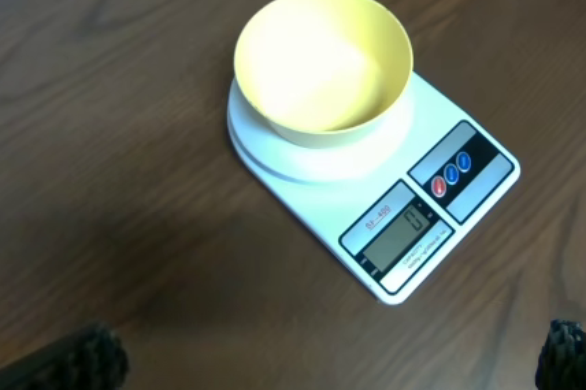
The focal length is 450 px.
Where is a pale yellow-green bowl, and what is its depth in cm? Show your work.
Pixel: (323, 54)
Edges: (267, 119), (380, 5)
Size in the image = √((380 - 267)² + (119 - 5)²) = 161 px
Actual size ≈ 11.2 cm
Depth = focal length · actual size / size in the image = 450 · 11.2 / 161 = 31.3 cm
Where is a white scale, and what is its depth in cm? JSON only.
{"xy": [390, 195], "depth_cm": 32.5}
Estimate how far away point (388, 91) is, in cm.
31.7
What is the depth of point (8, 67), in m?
0.395
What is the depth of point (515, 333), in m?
0.309
